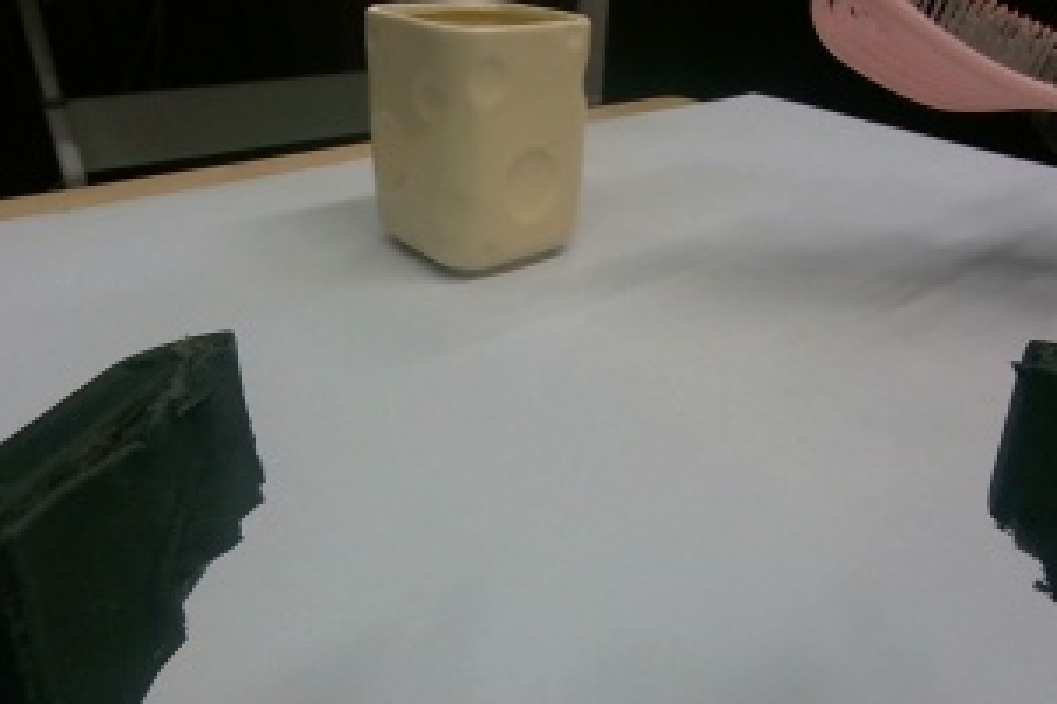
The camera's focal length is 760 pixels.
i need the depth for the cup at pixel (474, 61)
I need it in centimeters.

Its depth is about 30.2 cm.

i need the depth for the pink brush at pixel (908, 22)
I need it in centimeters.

Its depth is about 30.6 cm.

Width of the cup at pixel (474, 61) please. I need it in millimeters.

It's about 97 mm across.

